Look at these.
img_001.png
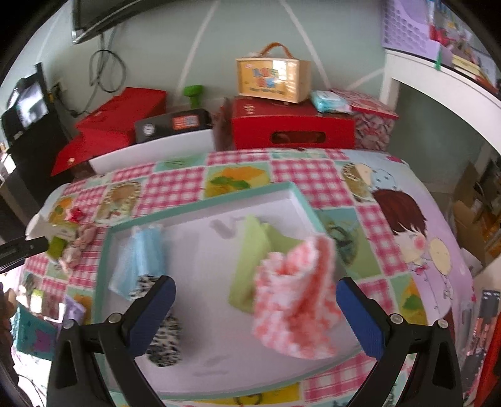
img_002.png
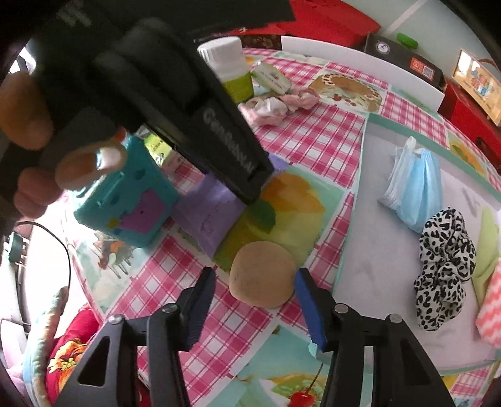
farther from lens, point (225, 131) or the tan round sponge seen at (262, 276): The tan round sponge seen at (262, 276)
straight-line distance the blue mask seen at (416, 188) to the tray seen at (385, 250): 67 millimetres
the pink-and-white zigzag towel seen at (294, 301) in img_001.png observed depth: 132 millimetres
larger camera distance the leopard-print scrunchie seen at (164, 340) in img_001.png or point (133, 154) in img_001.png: Point (133, 154) in img_001.png
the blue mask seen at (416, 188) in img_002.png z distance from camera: 125 millimetres
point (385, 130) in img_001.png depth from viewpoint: 476 millimetres
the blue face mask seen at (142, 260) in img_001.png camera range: 201 millimetres
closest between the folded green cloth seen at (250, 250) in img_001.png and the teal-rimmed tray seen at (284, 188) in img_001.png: The folded green cloth
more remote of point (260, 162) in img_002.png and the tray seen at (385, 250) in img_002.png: The tray seen at (385, 250) in img_002.png
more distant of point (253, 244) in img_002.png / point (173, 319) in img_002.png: Point (253, 244) in img_002.png
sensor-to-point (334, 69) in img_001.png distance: 491 millimetres
